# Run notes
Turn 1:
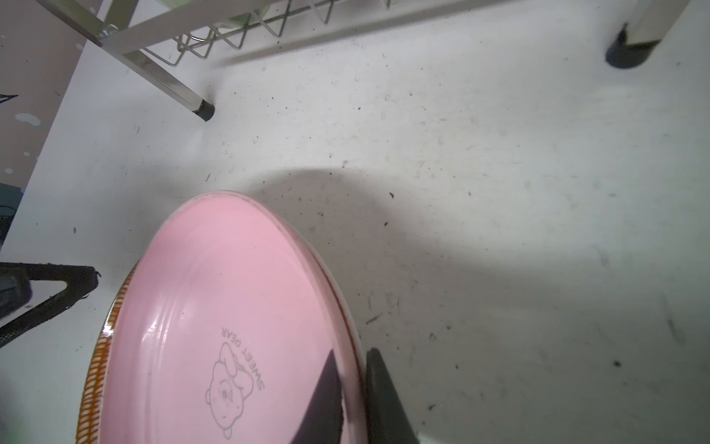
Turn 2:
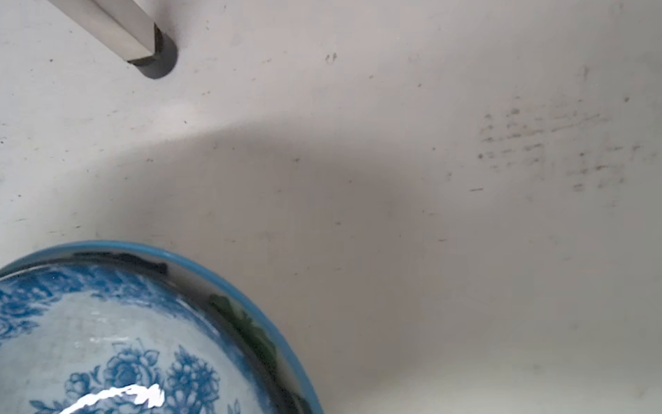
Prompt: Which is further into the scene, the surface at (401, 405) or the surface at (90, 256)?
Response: The surface at (401, 405).

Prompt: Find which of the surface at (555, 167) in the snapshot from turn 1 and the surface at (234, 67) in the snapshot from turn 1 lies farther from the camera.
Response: The surface at (234, 67) in the snapshot from turn 1.

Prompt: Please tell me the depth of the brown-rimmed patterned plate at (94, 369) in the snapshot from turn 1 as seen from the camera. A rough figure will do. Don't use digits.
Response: Seventeen centimetres.

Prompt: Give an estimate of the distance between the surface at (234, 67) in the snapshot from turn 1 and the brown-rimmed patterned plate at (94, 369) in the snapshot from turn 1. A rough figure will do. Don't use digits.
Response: Twenty-six centimetres.

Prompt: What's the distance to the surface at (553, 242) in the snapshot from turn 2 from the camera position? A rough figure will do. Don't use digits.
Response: Fifteen centimetres.

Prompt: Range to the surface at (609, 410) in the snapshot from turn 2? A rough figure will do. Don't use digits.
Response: Fifteen centimetres.

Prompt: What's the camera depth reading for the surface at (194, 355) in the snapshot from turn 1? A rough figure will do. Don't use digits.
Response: Sixteen centimetres.

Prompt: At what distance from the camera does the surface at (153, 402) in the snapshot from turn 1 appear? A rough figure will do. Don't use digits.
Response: Sixteen centimetres.

